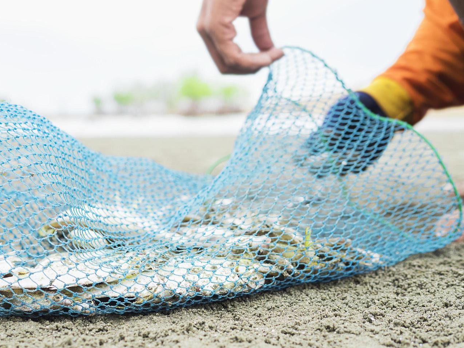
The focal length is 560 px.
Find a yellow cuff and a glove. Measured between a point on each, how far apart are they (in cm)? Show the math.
Yellow cuff: pixel (390, 97), depth ≈ 87.6 cm
Glove: pixel (349, 137), depth ≈ 82.8 cm
Offset across the image ≈ 10.1 cm
Depth offset = 87.6 - 82.8 = 4.8 cm
Total distance = √(offset across the image² + depth offset²) = √(10.1² + 4.8²) = 11.2 cm
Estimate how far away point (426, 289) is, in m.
0.632
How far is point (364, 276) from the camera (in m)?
0.668
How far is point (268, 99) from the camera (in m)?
0.780
